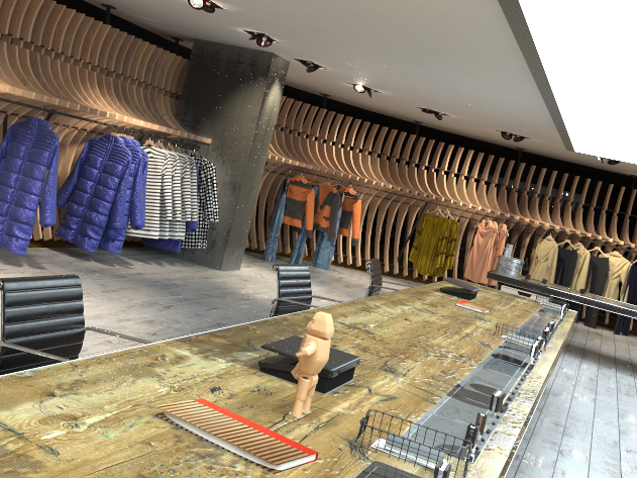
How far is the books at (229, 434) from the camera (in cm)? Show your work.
Edges: (171, 404), (302, 464)
Physical size: about 36.0 cm
Apparent size = sqrt((302 - 171)^2 + (464 - 404)^2) = 144 px
Focal length: about 900 px
Depth = focal length * physical size / apparent size = 900 * 36.0 / 144 = 225.0 cm
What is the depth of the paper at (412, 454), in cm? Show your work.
Edges: (375, 440), (446, 463)
Physical size: about 20.4 cm
Apparent size = sqrt((446 - 375)^2 + (463 - 440)^2) = 75 px
Depth = focal length * physical size / apparent size = 900 * 20.4 / 75 = 244.8 cm
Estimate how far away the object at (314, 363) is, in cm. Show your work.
Edges: (327, 313), (291, 415)
Physical size: about 31.3 cm
Apparent size = sqrt((327 - 291)^2 + (415 - 313)^2) = 108 px
Depth = focal length * physical size / apparent size = 900 * 31.3 / 108 = 260.8 cm
